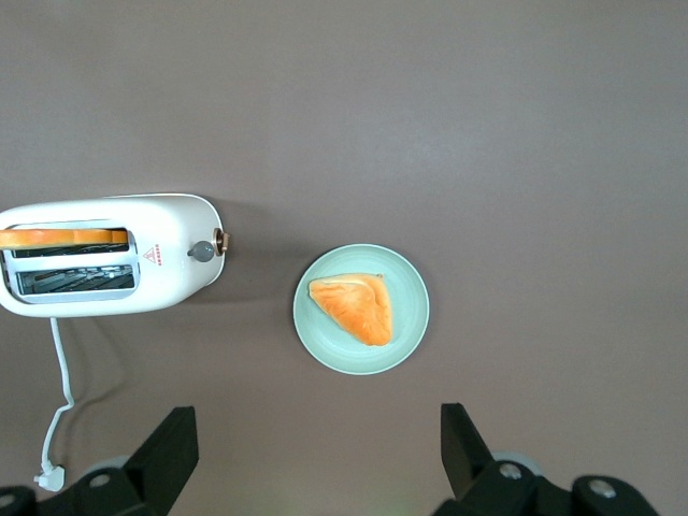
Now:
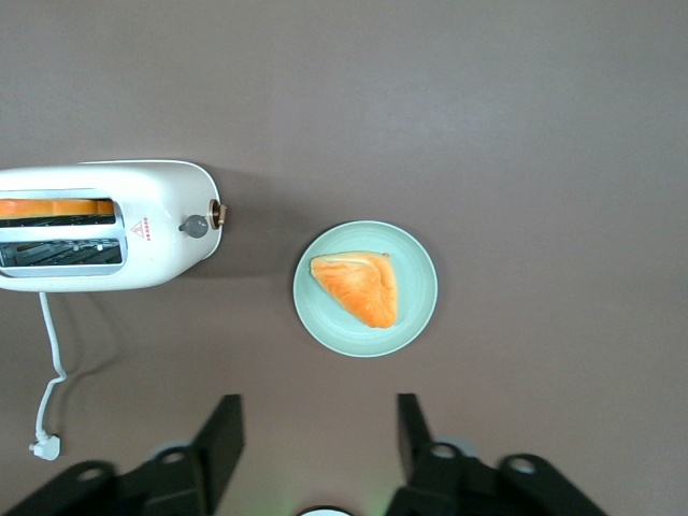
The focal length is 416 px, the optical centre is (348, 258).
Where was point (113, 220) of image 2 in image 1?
[126, 248]
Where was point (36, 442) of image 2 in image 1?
[41, 473]
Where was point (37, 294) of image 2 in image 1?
[48, 319]
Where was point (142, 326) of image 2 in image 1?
[148, 352]
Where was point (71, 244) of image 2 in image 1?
[84, 273]
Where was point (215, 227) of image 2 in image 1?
[219, 253]
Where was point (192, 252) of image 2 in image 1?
[199, 276]
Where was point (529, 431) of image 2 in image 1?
[525, 444]
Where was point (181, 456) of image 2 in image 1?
on the gripper
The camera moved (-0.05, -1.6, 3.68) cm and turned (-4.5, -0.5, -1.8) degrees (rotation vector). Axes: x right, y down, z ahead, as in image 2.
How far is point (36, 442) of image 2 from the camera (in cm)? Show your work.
Same point in image 1: (41, 473)
Lens distortion: small
Corrected for the turn = (41, 473) rotated by (4.5, 0.5, 1.8) degrees = (51, 423)
Parallax in y = 423 - 442 = -19 px
Pixels from centre = 423 - 258 = 165 px
Depth = (focal length * move down - pixels from centre * move ahead) / parallax = (416 * (-1.6) - 165 * 3.68) / (-19) = (-665.6 - 607.2) / (-19) = -1272.8 / (-19) = 67.0 cm
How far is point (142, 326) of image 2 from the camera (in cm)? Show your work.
Same point in image 1: (148, 352)
Lens distortion: small
Corrected for the turn = (148, 352) rotated by (4.5, 0.5, 1.8) degrees = (153, 312)
Parallax in y = 312 - 326 = -14 px
Pixels from centre = 312 - 258 = 54 px
Depth = (focal length * move down - pixels from centre * move ahead) / parallax = (416 * (-1.6) - 54 * 3.68) / (-14) = (-665.6 - 198.72) / (-14) = -864.32 / (-14) = 61.7 cm
